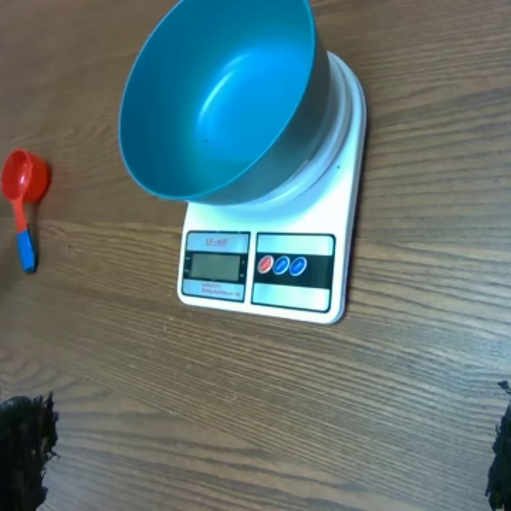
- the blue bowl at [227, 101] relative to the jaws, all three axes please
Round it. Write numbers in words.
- left: four centimetres, up: three centimetres and forward: thirty-two centimetres
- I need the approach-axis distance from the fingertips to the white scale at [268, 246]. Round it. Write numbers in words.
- twenty-five centimetres
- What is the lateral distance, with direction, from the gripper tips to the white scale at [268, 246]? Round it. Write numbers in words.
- left: one centimetre
